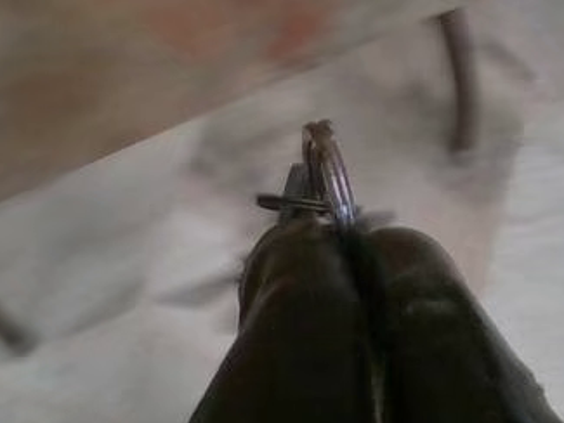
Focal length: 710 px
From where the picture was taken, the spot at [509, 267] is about 72.6 cm away.
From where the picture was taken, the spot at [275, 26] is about 39.5 cm away.
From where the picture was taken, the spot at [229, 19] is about 36.9 cm away.
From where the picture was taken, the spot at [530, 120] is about 74.8 cm away.
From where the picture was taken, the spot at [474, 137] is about 74.3 cm away.
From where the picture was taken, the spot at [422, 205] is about 73.1 cm away.
